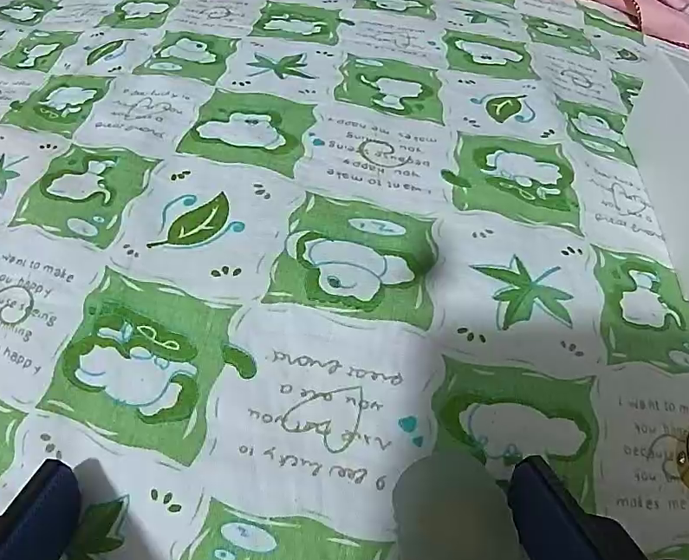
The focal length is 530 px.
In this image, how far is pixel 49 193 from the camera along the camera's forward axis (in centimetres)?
15.8

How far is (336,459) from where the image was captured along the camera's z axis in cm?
11.3

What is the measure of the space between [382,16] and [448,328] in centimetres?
19.0

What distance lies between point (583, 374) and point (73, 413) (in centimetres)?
13.1

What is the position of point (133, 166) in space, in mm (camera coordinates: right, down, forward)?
(-71, -39, 168)

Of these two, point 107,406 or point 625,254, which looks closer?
point 107,406

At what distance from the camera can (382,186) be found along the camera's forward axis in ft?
0.56

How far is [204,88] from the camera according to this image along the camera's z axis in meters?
0.20

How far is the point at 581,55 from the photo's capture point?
0.829 feet

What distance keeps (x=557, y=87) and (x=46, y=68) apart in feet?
0.80

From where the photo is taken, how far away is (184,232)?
0.15m

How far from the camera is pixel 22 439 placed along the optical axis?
106mm

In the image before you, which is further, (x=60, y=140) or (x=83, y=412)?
(x=60, y=140)

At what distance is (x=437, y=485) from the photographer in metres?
0.11

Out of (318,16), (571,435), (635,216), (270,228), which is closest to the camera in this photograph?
(571,435)

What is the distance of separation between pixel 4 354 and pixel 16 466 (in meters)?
0.03

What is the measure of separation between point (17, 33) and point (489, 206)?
0.27m

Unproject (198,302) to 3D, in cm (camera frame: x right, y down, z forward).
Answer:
(-3.8, 0.6, 13.6)

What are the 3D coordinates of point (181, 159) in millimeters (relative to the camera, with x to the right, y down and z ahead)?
(-54, -41, 172)

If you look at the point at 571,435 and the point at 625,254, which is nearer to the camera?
the point at 571,435

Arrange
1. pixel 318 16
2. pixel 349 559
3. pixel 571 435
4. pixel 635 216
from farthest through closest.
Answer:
pixel 318 16
pixel 635 216
pixel 571 435
pixel 349 559

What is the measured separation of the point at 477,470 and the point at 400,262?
62mm

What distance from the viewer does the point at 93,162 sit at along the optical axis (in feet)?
0.55
